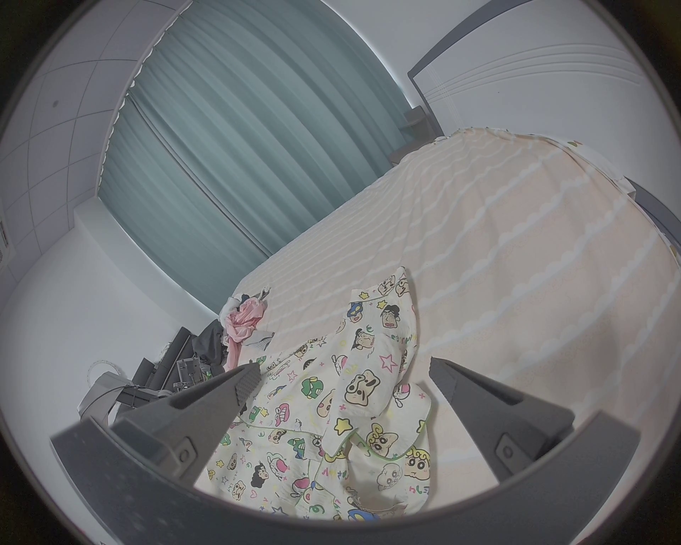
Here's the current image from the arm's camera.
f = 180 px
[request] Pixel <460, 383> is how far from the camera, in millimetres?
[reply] about 61 mm
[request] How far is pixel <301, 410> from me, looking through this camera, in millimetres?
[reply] about 299 mm
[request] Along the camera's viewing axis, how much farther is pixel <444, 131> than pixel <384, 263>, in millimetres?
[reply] about 335 mm
